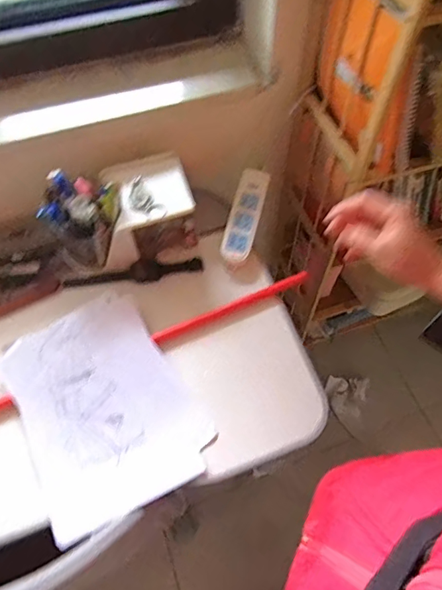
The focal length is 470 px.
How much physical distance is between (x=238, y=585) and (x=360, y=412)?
21.35 inches

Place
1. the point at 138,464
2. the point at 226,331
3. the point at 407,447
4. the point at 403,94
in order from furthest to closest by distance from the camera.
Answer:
the point at 407,447 → the point at 226,331 → the point at 138,464 → the point at 403,94

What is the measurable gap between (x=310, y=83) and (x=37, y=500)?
30.12 inches

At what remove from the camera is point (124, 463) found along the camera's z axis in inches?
27.19

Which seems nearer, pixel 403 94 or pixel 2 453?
pixel 403 94

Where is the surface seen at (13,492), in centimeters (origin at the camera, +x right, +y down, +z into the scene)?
(-28.2, 26.6, 67.6)

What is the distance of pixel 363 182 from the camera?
76.2 cm

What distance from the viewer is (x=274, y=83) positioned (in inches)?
31.70

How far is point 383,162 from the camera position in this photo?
2.404 ft

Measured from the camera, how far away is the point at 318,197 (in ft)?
3.159

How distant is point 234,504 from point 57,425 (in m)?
0.787

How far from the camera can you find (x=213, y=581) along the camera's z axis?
4.143ft

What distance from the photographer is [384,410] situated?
135.1 centimetres

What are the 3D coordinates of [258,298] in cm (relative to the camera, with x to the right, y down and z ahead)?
(6.4, 0.4, 78.7)

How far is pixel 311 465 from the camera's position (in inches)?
52.82

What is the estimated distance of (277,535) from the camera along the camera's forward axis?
1325 mm

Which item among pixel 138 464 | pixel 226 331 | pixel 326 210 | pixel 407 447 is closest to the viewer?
pixel 138 464

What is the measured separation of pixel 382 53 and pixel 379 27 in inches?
1.24

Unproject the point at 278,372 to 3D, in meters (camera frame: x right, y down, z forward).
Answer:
(0.091, 0.118, 0.743)

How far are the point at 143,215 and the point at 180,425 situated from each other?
325mm

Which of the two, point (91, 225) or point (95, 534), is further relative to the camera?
point (91, 225)

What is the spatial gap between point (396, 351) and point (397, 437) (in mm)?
235

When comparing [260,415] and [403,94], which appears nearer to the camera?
[403,94]
